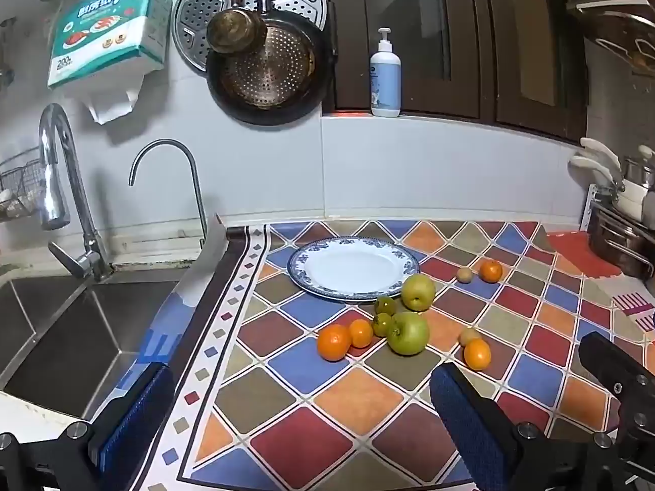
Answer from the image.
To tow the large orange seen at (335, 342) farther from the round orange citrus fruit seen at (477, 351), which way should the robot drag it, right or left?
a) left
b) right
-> a
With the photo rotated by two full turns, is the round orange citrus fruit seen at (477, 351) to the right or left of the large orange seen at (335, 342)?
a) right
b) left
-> a
